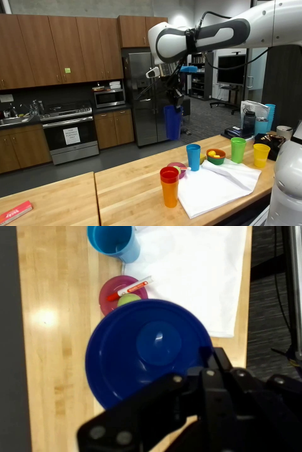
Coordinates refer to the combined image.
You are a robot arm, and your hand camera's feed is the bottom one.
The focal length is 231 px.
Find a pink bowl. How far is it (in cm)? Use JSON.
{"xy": [107, 288], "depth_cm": 55.6}
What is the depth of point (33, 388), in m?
0.634
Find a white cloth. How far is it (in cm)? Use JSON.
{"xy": [190, 282], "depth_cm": 59.6}
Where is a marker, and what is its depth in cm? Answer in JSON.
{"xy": [130, 288], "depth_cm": 53.8}
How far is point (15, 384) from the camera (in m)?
1.418
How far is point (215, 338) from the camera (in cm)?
61.5
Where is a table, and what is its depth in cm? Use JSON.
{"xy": [52, 376], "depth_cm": 63.1}
